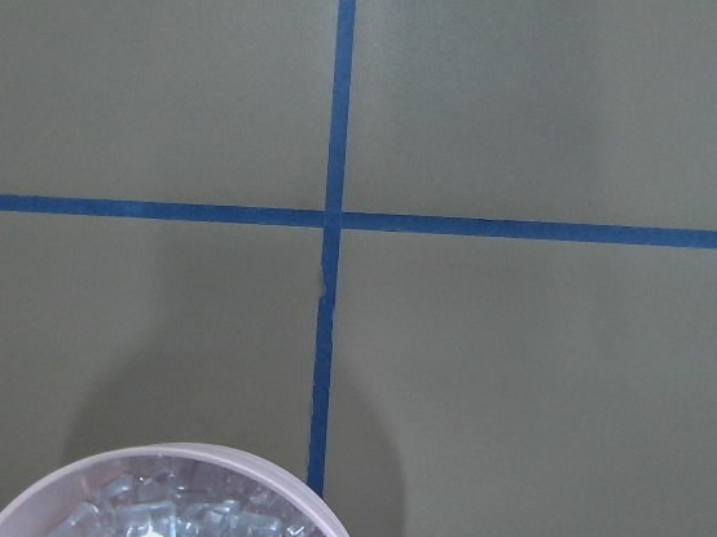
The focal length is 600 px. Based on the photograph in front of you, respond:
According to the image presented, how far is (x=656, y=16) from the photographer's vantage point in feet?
1.108

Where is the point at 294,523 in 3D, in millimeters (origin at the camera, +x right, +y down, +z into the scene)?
(-32, 126, 296)

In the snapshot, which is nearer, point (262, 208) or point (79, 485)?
point (79, 485)

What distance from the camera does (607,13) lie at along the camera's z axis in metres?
0.340

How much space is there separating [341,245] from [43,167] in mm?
190

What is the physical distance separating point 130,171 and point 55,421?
15.8cm

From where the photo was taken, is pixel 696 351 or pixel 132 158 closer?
pixel 696 351

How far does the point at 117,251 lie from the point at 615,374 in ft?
0.985

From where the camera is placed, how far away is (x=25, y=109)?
36.9 centimetres

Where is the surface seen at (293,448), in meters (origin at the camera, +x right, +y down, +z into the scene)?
(-0.038, 0.105, 0.351)

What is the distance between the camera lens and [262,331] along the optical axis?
1.161 feet

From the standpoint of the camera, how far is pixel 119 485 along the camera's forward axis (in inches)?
12.43

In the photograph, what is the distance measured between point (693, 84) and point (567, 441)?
214mm

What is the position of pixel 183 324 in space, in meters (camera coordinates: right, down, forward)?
(-0.105, 0.033, 0.358)

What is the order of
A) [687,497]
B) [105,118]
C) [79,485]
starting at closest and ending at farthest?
[79,485] < [687,497] < [105,118]

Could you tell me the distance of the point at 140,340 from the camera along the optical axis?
0.360 meters

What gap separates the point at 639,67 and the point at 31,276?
14.95 inches

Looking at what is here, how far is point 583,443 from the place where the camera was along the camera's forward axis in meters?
0.338

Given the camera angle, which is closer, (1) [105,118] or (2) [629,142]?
(2) [629,142]

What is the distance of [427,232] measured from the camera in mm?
348

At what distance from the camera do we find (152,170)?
0.361m

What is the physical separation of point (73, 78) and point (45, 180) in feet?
0.213

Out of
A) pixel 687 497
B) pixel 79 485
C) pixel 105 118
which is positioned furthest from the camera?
pixel 105 118
